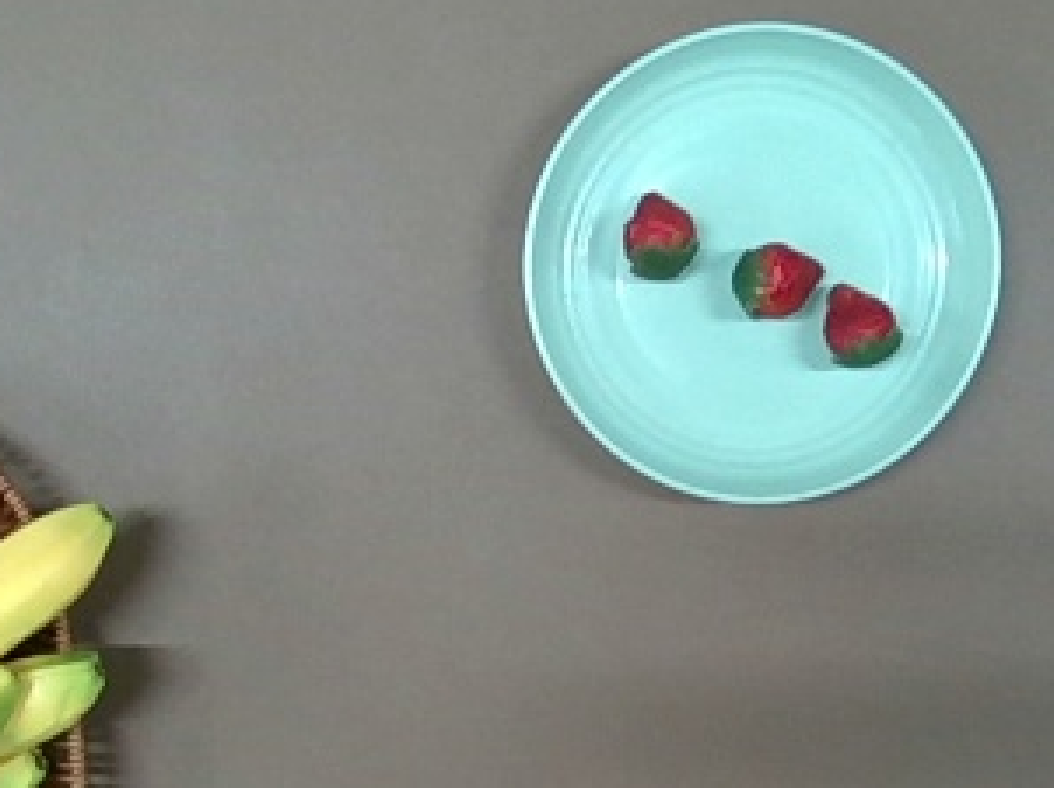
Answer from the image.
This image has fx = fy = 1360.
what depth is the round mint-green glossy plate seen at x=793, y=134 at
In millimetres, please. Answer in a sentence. Seen from the camera, the round mint-green glossy plate seen at x=793, y=134 lies at a depth of 578 millimetres.
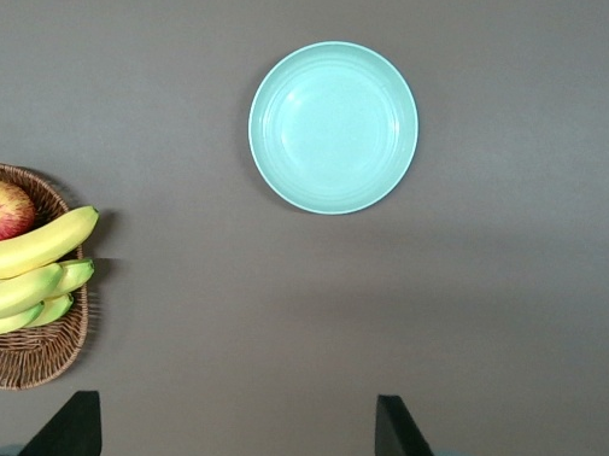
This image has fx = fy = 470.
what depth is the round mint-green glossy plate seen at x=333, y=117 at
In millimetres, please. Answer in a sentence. Seen from the camera, the round mint-green glossy plate seen at x=333, y=117 lies at a depth of 563 millimetres.
